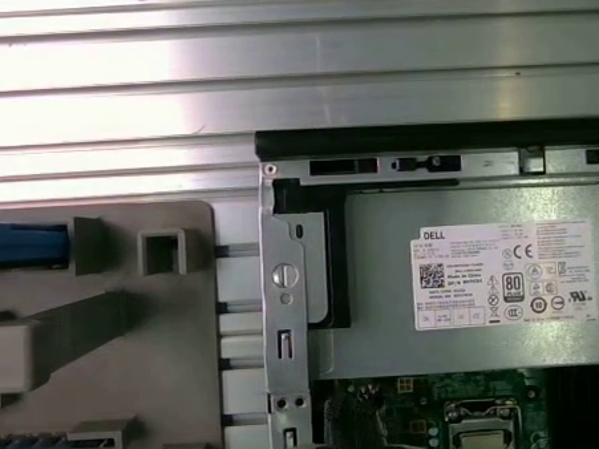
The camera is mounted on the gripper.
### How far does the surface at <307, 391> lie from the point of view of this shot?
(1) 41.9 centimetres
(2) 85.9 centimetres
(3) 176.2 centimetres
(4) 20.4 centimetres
(4)

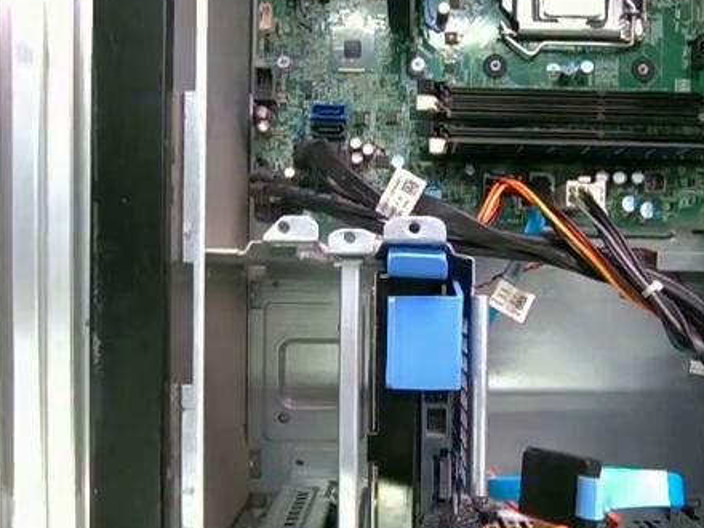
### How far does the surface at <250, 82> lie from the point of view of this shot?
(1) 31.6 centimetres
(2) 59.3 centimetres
(1)

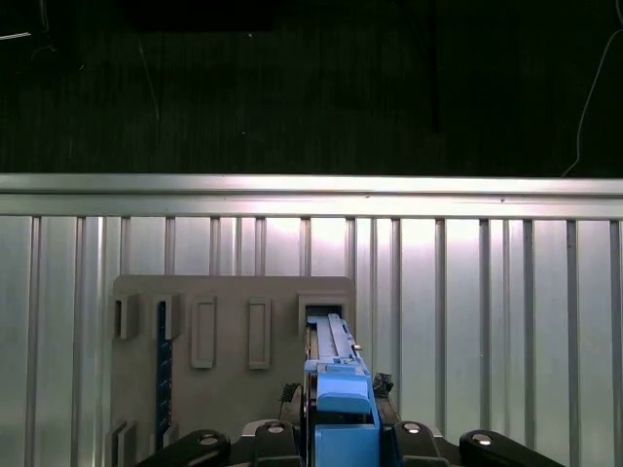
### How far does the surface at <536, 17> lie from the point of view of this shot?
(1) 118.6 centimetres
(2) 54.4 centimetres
(1)

